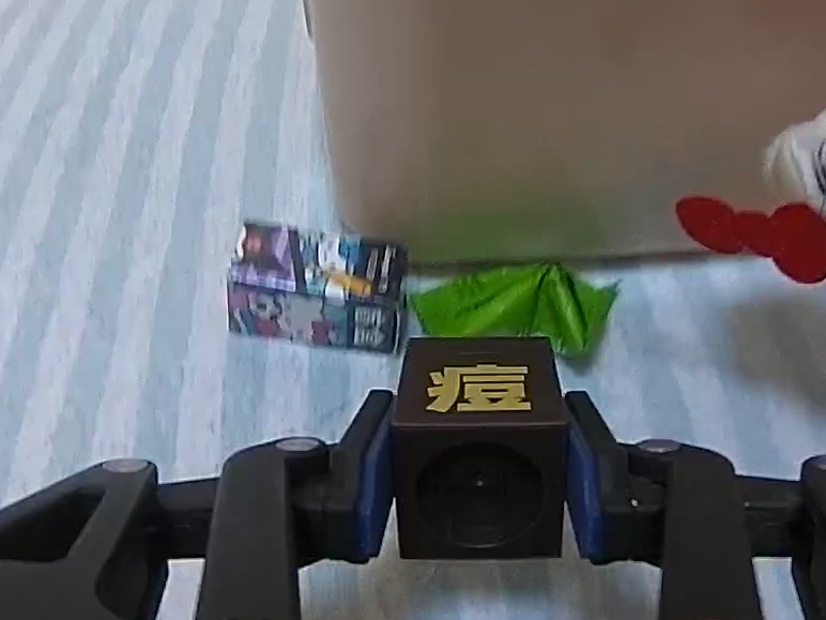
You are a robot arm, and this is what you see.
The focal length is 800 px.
Find a green wrapper and give the pixel.
Answer:
(518, 310)
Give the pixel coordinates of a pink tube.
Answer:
No pink tube in this image.
Locate the small printed box with one point.
Answer:
(315, 296)
Point to the black cube.
Answer:
(477, 443)
